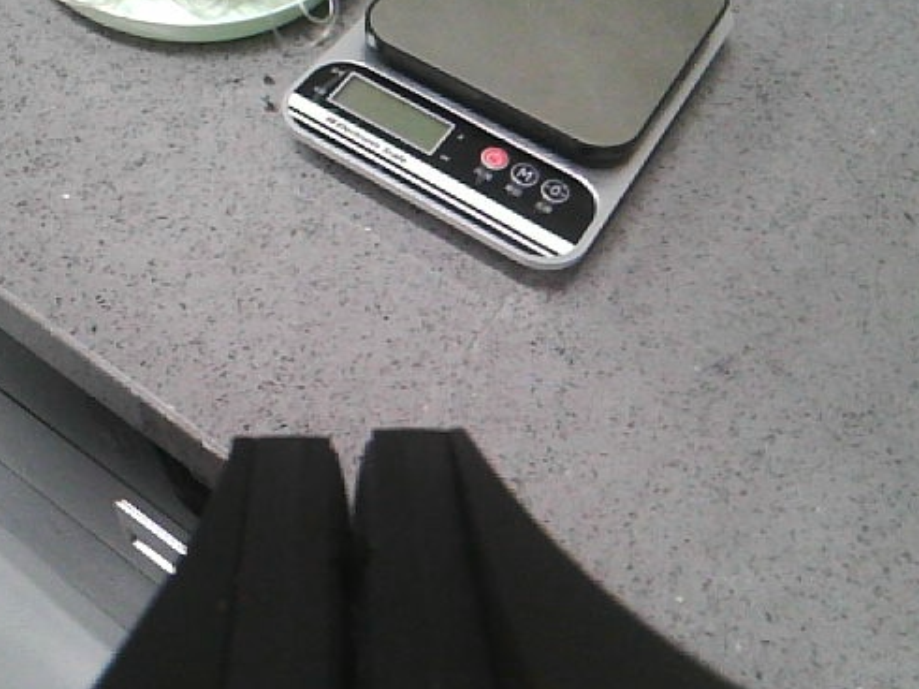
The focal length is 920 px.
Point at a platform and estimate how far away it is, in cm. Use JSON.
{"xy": [547, 17], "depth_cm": 42.7}
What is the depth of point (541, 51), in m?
0.41
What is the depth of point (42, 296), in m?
0.36
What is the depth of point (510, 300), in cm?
37.9
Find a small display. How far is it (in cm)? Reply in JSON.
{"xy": [382, 111], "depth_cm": 40.5}
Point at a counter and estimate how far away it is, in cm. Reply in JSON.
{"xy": [785, 442], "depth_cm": 35.1}
